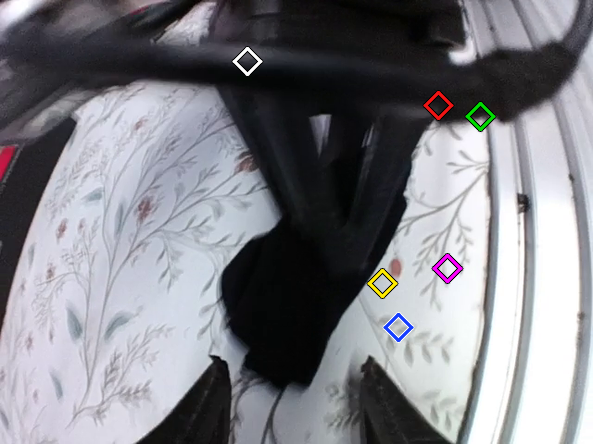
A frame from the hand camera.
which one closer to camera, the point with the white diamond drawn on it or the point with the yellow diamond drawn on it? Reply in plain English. The point with the white diamond drawn on it is the nearer one.
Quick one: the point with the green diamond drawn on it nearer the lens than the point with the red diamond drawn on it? no
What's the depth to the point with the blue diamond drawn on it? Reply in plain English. Approximately 109 millimetres.
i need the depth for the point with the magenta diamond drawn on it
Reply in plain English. Roughly 113 millimetres from the viewpoint.
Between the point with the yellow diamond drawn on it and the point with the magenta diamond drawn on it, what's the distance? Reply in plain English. Just about 27 millimetres.
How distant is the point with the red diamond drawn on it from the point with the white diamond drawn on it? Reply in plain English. approx 57 millimetres
